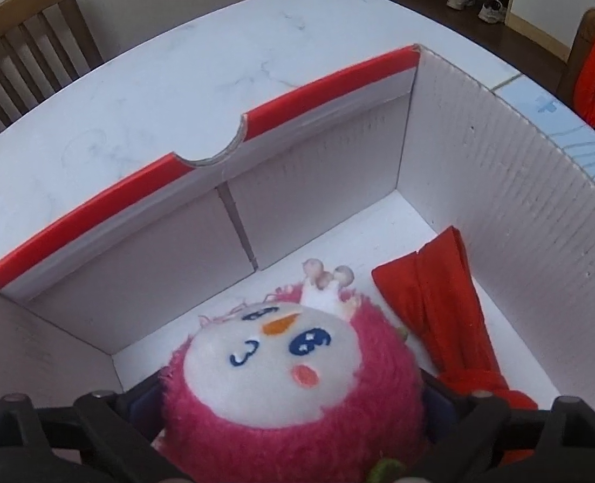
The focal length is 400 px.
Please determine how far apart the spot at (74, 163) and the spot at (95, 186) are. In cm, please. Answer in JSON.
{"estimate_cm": 4.2}
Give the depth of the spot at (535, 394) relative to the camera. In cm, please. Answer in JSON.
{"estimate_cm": 16.7}
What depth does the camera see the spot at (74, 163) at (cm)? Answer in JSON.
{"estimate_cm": 28.6}
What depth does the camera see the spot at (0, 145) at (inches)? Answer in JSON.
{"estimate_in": 12.7}
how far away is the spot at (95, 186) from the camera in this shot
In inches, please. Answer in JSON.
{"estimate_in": 10.6}
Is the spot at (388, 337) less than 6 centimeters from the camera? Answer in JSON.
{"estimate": false}
